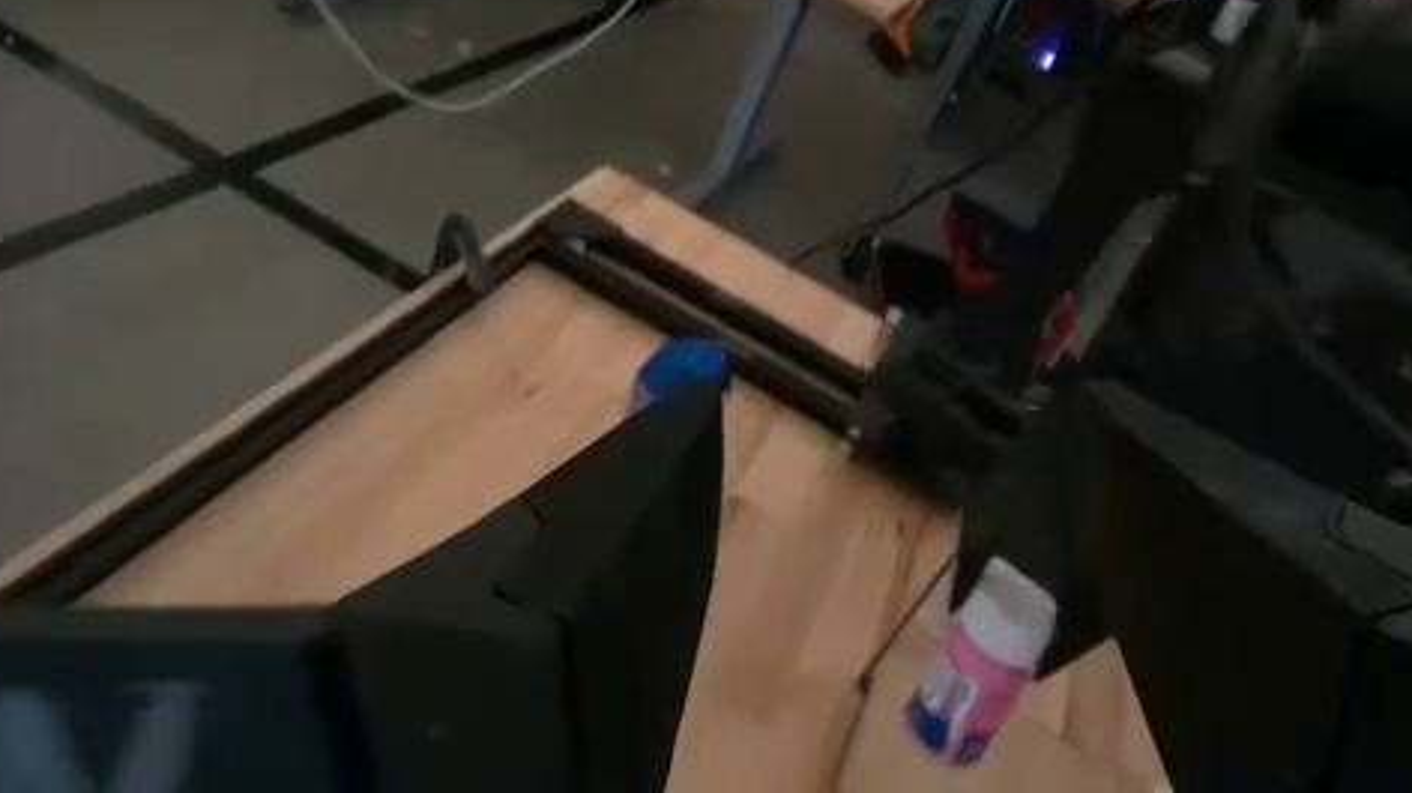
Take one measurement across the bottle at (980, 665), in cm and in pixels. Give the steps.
Actual size ≈ 3.5 cm
Endpoints: (944, 643), (1020, 690)
Size in pixels = √((1020 − 944)² + (690 − 643)²) = 89 px
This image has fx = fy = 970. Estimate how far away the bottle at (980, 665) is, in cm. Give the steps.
Distance = focal length × actual size ÷ size in pixels = 970 × 3.5 ÷ 89 = 38.1 cm
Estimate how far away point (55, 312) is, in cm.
163.2
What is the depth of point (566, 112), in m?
2.879
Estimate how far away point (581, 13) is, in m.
3.477
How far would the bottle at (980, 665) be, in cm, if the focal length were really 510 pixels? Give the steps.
Distance = focal length × actual size ÷ size in pixels = 510 × 3.5 ÷ 89 = 20.1 cm
